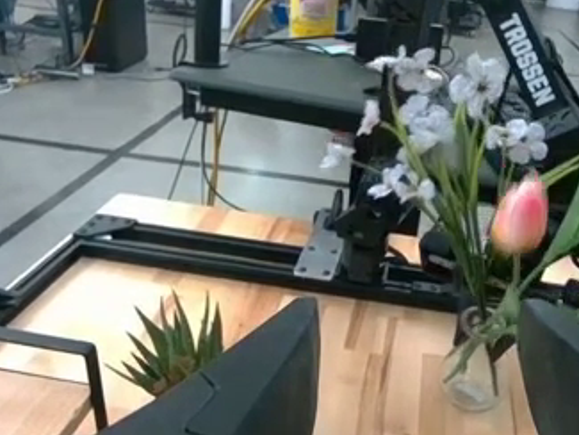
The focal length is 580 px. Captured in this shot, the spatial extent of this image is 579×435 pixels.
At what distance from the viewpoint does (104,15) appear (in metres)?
4.219

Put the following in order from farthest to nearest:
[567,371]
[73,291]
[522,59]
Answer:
[73,291] → [522,59] → [567,371]

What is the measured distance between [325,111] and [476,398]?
52.4cm

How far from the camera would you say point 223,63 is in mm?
1090

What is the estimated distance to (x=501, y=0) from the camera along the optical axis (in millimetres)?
516

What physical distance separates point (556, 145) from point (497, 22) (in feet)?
0.423

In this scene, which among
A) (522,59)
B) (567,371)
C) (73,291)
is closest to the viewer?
(567,371)

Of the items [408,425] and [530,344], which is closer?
[530,344]

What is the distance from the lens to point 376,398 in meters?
0.607

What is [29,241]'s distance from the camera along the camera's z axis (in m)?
2.381

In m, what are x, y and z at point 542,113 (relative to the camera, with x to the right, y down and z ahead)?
(0.241, -0.100, 0.524)

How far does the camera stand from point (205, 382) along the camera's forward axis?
7.3 centimetres

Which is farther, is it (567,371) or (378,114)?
(378,114)

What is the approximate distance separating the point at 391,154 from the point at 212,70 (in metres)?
0.516

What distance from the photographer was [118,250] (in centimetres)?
79.2

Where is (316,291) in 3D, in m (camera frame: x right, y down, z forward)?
(0.037, 0.096, 0.750)

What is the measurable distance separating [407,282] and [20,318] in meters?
0.454

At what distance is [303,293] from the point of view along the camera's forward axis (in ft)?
2.467

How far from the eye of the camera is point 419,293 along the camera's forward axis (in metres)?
0.722

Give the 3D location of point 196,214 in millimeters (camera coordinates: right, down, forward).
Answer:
(-136, -4, 901)

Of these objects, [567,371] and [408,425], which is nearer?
[567,371]

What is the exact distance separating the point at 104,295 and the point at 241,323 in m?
0.172

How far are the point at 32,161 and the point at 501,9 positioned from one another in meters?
2.908
